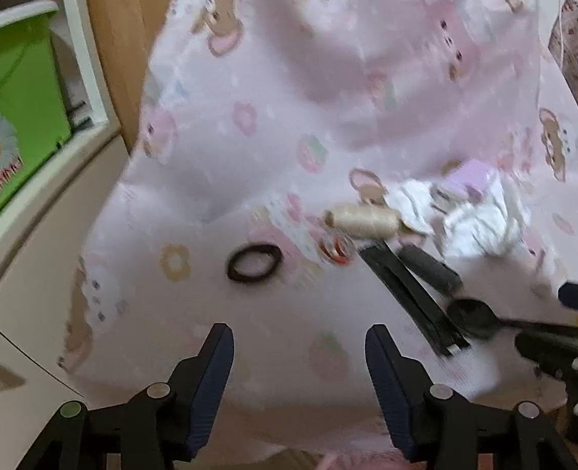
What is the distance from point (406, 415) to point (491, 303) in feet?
0.491

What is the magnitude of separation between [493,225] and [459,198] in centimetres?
4.0

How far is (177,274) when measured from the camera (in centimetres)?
22.0

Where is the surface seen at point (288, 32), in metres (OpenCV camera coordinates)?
(-0.001, -0.155, 0.204)

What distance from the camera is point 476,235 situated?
20.0cm

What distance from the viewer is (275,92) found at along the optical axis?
0.234 m

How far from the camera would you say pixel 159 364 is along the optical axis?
16.8cm

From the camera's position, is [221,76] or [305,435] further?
[221,76]

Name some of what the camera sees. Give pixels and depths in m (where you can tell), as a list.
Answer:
- black hair tie (254, 264)
- flat black wrapper (407, 292): 0.187 m
- small dark tube (432, 269): 0.192 m
- black spoon (473, 317): 0.161 m
- cream thread spool (363, 220)

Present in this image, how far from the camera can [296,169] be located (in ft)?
0.860

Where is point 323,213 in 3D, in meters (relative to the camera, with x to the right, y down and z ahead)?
(0.028, -0.018, 0.258)

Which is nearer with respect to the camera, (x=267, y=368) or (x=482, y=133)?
(x=267, y=368)

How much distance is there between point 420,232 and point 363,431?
0.490 feet

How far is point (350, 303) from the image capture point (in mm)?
190

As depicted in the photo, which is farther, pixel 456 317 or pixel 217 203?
pixel 217 203

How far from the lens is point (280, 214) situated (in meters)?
0.259

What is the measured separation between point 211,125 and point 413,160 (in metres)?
0.178

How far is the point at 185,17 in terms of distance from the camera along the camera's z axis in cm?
29.0
